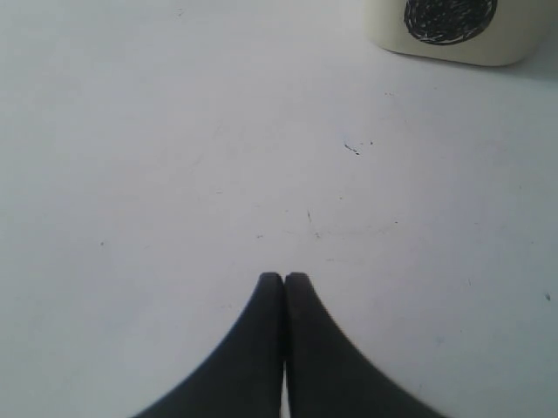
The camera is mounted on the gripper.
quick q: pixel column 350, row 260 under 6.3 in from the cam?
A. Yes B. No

B

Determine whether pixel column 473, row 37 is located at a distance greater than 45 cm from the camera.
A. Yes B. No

B

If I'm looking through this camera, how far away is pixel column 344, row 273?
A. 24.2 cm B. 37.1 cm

A

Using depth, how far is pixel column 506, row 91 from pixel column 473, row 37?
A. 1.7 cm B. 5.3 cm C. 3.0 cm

B

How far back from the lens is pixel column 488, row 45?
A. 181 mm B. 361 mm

B

